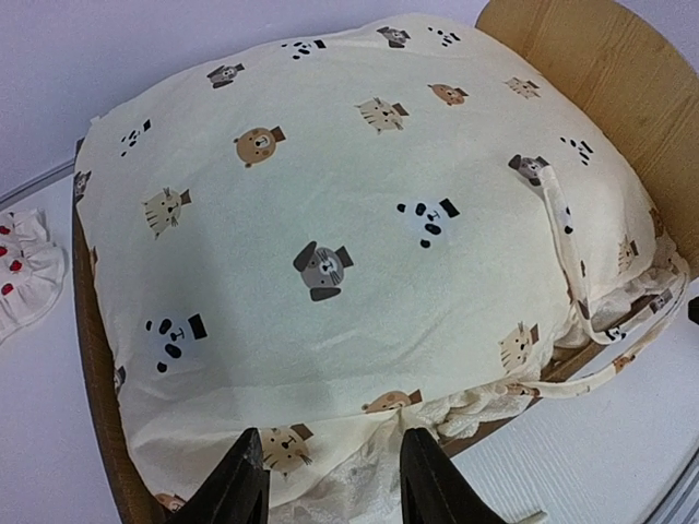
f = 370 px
- What depth does the camera see the point at column 332, row 393 at, in cm? Round it.
- Approximately 16 cm.
- is the point at column 455, row 182 more distant from the lens than the point at column 274, row 326
- Yes
- How far does the camera sit from the point at column 320, row 170, in cm? Round it.
- 20 cm, roughly.
- How far do you reckon the point at column 320, row 170 is from the point at column 274, row 326, in cm? Round it.
- Estimated: 9 cm.
- Estimate depth: the point at column 211, row 491. (in cm) Round it.
- Approximately 6 cm.
- Tell me how far it is between the point at column 218, row 107 and the point at column 211, row 491. (in cm) Round it.
- I'd say 23 cm.
